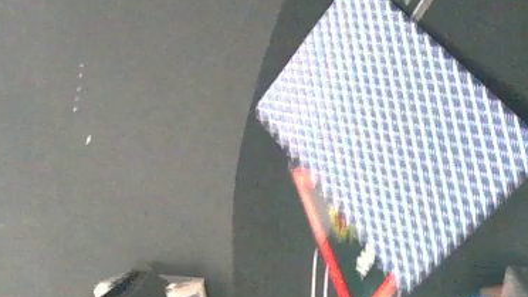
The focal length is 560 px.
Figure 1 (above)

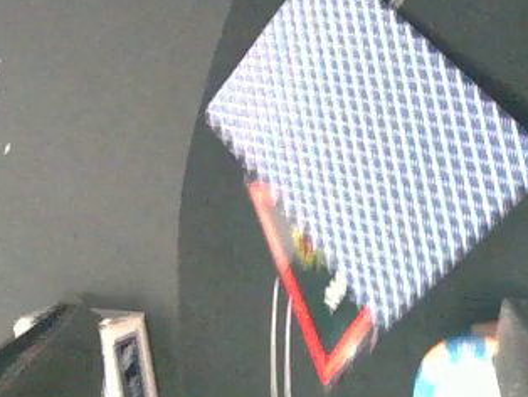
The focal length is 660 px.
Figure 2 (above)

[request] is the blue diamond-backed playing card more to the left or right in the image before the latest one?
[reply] right
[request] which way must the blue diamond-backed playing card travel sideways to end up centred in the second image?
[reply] left
